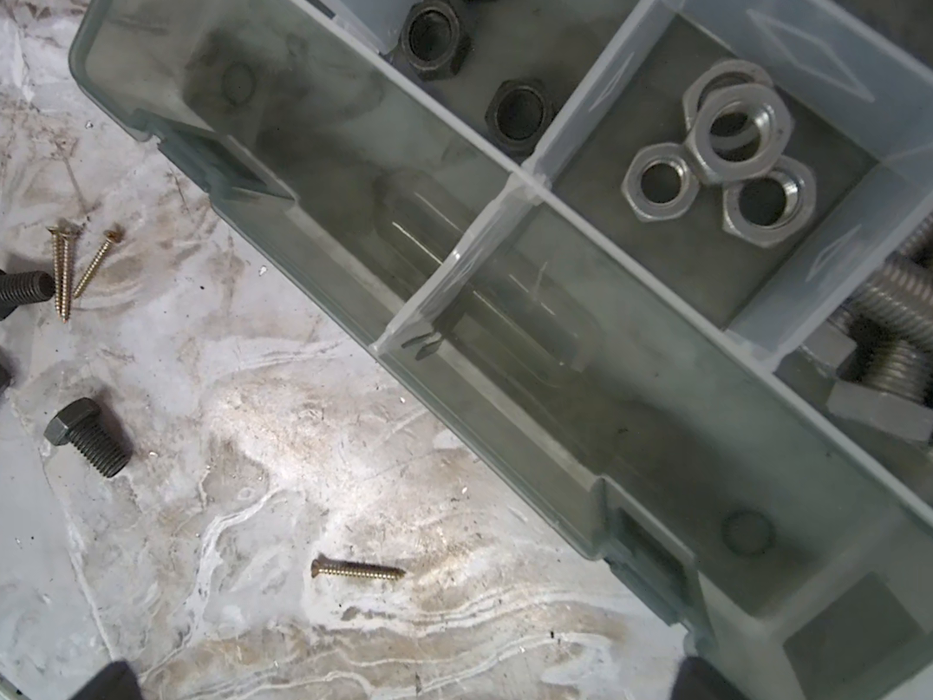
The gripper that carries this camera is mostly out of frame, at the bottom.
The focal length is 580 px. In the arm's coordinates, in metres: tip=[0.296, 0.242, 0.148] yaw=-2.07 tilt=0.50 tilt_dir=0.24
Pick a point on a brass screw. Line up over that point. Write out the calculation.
Brass screw: at (115, 234)
Where the gripper would land: (522, 467)
Error right in the image ≈ -0.179 m
Error up in the image ≈ 0.084 m
Image right, in the arm's axes = (cos(yaw), sin(yaw)) = (cos(-2.07), sin(-2.07)) = (-0.479, -0.878)
Image up, in the arm's axes = (-sin(yaw), cos(yaw)) = (0.878, -0.479)
Move = error right × image right + error up × image up = -0.179 × (-0.479, -0.878) + 0.084 × (0.878, -0.479) = (0.159, 0.117) m
Goal = tip + move = (0.296, 0.242) + (0.159, 0.117) = (0.455, 0.359) m
Length of the move = √(0.159² + 0.117²) = 0.197 m
Already lined up (within 0.02 m)? 0.197 ≥ 0.02, so no
